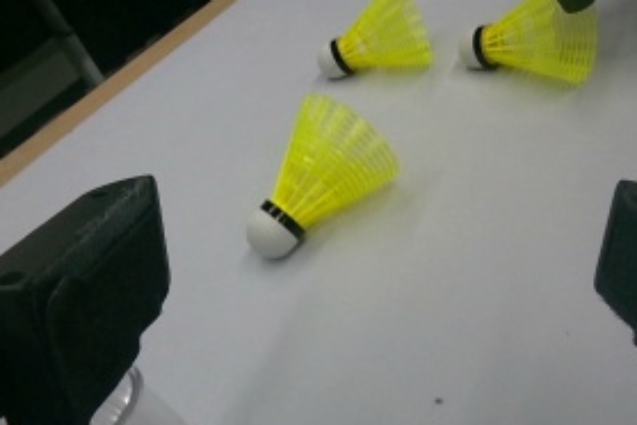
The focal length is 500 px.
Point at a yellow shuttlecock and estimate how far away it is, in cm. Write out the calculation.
Position in the image: (539, 42)
Endpoints: (515, 10), (562, 81)
Apparent span = √((562 - 515)² + (81 - 10)²) = 85 px
Actual span ≈ 5.2 cm
Distance from the camera = focal length × actual span / apparent span = 500 × 5.2 / 85 = 30.6 cm
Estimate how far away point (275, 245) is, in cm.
24.9
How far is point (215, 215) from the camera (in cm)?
30.0
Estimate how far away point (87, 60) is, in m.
1.676
